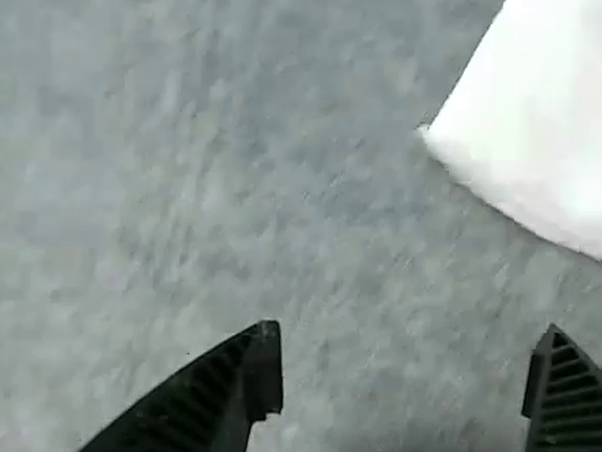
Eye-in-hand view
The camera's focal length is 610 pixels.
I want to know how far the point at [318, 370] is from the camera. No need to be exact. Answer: About 26 cm.
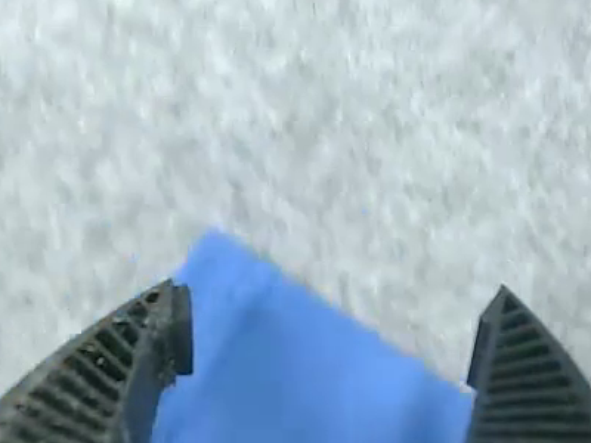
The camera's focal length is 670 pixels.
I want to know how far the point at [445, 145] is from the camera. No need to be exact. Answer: About 17 cm.
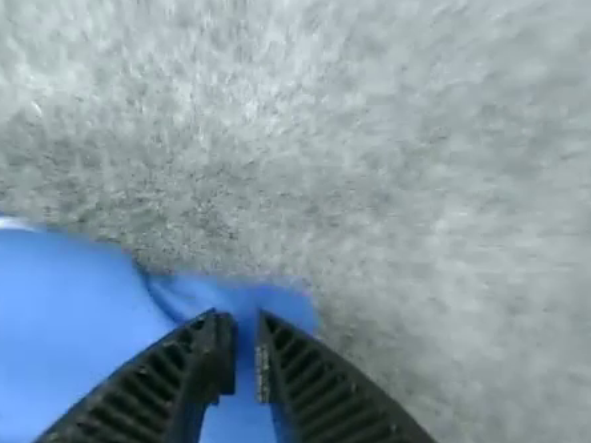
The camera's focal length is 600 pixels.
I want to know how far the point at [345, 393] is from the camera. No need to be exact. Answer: About 11 cm.
